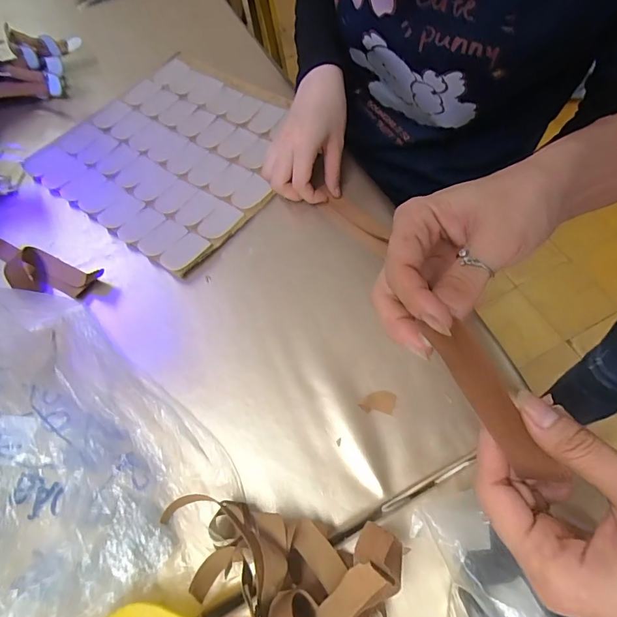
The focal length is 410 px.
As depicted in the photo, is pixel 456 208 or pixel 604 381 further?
pixel 604 381

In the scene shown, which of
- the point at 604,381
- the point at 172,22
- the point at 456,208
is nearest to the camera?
the point at 456,208

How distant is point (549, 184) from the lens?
0.212 metres

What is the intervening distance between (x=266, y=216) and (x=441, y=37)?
239 mm

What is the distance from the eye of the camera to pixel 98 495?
0.975 feet

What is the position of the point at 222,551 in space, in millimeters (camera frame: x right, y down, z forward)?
(-59, 165, 281)

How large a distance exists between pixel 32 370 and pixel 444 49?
0.488 meters

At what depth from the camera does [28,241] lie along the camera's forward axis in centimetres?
45.3

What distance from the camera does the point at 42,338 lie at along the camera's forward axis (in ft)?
1.288

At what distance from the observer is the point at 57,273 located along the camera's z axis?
1.401ft

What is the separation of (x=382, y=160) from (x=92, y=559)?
21.16 inches

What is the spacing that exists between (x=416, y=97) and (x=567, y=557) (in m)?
0.456

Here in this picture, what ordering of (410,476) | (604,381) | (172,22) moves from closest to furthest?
1. (410,476)
2. (604,381)
3. (172,22)

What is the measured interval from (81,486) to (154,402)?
3.26 inches

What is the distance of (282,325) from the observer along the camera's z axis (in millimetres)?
403

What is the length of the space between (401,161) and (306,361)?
32.5cm

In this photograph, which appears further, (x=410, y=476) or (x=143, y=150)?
(x=143, y=150)

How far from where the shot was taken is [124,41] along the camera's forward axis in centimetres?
74.3

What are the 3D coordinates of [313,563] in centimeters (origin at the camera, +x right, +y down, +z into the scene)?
(0.3, 17.4, 28.2)

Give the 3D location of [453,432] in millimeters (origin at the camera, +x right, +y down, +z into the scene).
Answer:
(121, 103, 345)

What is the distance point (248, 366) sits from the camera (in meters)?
0.383

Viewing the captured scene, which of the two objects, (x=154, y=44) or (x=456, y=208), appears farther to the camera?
(x=154, y=44)

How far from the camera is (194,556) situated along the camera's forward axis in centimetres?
29.4
